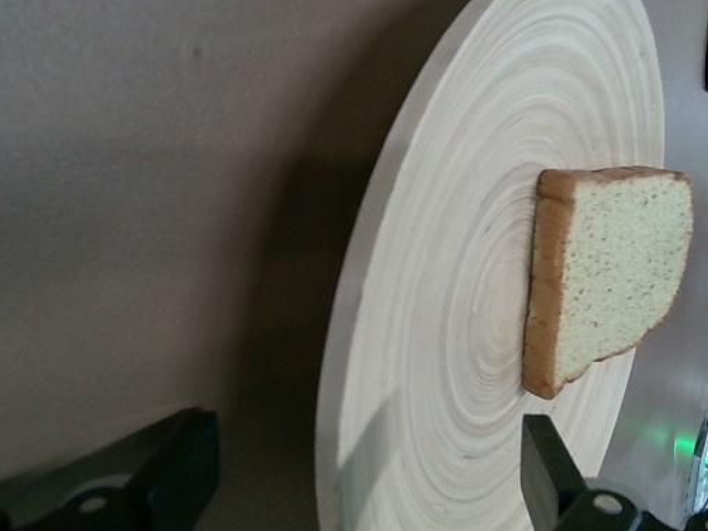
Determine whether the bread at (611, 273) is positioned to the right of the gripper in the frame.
yes
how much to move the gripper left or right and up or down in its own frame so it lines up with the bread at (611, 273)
right 0.120 metres, then up 0.023 metres
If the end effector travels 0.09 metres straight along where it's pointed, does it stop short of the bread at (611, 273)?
yes
